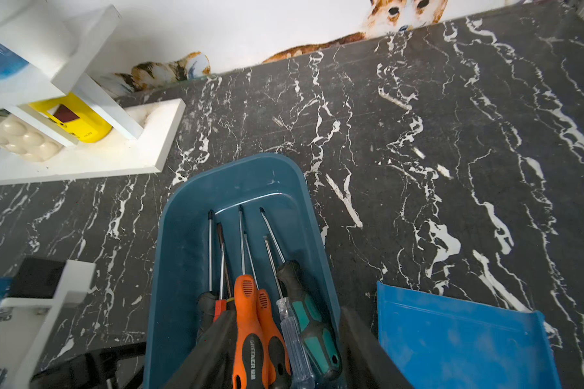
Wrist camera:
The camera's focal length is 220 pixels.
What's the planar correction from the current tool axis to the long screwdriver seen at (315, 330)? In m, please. Right 0.02 metres / down 0.10 metres.
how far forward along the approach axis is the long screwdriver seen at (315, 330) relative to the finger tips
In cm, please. About 6 centimetres.
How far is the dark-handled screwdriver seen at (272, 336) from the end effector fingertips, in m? About 0.02 metres.
